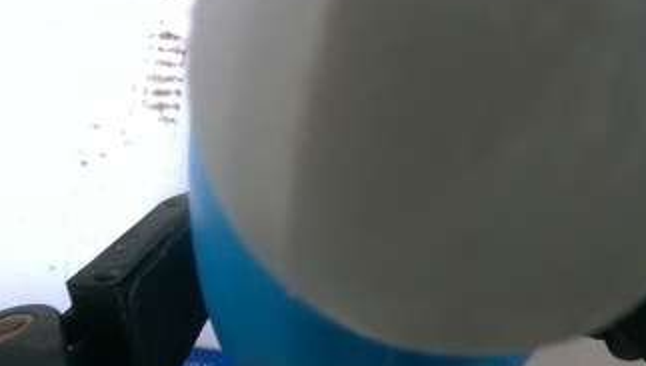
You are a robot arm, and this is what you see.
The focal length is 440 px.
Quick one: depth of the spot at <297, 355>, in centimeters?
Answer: 6.6
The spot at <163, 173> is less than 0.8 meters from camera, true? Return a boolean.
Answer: true
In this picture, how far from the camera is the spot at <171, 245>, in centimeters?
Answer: 8.0
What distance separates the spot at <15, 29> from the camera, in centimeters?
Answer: 36.3
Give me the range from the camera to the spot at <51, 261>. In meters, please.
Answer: 0.384
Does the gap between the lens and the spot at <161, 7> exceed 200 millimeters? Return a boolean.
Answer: true
